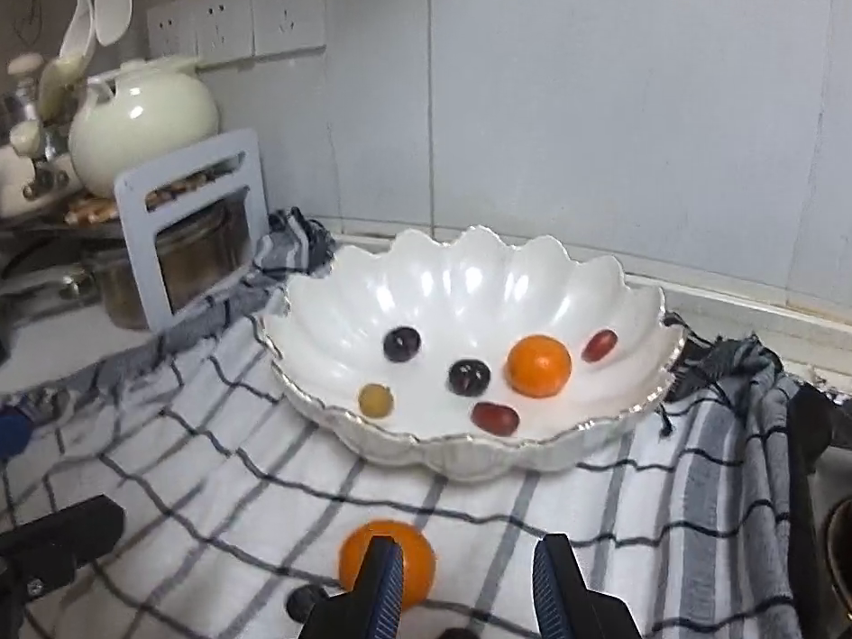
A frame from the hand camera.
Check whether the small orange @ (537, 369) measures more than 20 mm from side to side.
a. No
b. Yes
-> b
